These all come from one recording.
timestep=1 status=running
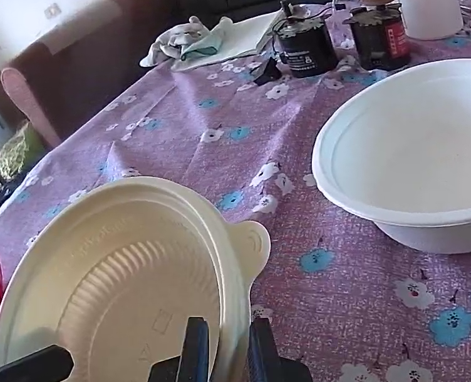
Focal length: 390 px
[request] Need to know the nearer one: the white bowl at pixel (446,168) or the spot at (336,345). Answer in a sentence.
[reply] Between the white bowl at pixel (446,168) and the spot at (336,345), the one more in the foreground is the spot at (336,345).
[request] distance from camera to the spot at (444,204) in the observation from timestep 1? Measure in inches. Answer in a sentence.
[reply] The depth of the spot at (444,204) in the observation from timestep 1 is 7.9 in.
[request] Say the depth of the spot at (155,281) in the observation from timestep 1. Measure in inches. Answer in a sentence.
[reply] In camera coordinates, the spot at (155,281) in the observation from timestep 1 has a depth of 7.1 in.
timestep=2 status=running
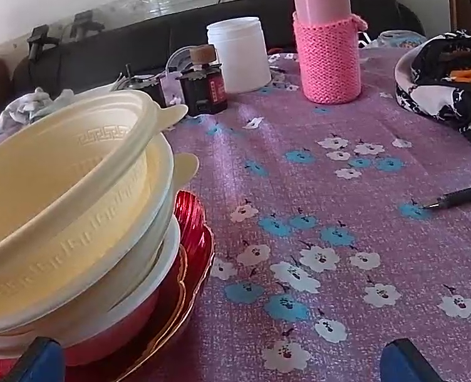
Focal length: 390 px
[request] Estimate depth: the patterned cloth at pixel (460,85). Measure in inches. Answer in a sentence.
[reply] The patterned cloth at pixel (460,85) appears at a camera distance of 13.6 in.
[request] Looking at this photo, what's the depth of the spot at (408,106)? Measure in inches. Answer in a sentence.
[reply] By my estimate, the spot at (408,106) is 15.8 in from the camera.
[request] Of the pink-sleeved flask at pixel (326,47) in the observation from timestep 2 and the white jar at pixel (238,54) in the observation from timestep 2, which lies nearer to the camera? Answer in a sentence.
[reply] Of the two, the pink-sleeved flask at pixel (326,47) in the observation from timestep 2 and the white jar at pixel (238,54) in the observation from timestep 2, the one nearest the camera is the pink-sleeved flask.
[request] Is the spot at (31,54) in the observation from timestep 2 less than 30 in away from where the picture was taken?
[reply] No
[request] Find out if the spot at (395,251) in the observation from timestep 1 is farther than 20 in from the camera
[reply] No
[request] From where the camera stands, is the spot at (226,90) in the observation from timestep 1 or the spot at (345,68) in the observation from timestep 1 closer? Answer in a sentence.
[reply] Between the spot at (226,90) in the observation from timestep 1 and the spot at (345,68) in the observation from timestep 1, the one that comes first in depth is the spot at (345,68) in the observation from timestep 1.
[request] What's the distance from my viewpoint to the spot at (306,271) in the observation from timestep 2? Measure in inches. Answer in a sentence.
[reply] The spot at (306,271) in the observation from timestep 2 is at a depth of 8.8 in.
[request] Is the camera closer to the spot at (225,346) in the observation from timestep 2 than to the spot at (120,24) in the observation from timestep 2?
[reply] Yes
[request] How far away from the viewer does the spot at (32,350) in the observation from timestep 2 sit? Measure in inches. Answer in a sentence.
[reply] The range from the camera to the spot at (32,350) in the observation from timestep 2 is 3.4 in.
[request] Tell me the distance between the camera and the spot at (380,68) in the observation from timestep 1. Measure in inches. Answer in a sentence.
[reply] The scene depth at the spot at (380,68) in the observation from timestep 1 is 14.3 in.
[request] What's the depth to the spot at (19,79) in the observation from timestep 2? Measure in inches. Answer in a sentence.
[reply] The scene depth at the spot at (19,79) in the observation from timestep 2 is 62.3 in.
